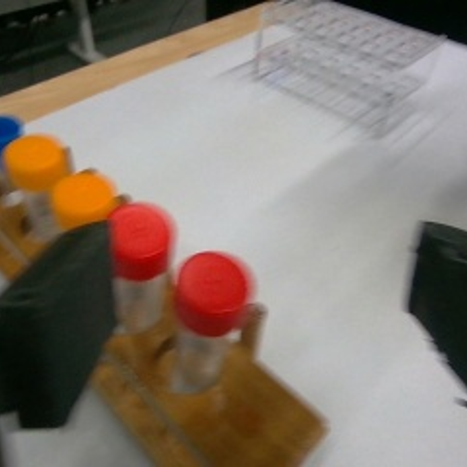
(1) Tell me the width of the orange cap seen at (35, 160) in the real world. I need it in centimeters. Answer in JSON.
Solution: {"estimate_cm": 2.1}
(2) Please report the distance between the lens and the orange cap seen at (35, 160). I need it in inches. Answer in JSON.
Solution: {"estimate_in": 5.9}
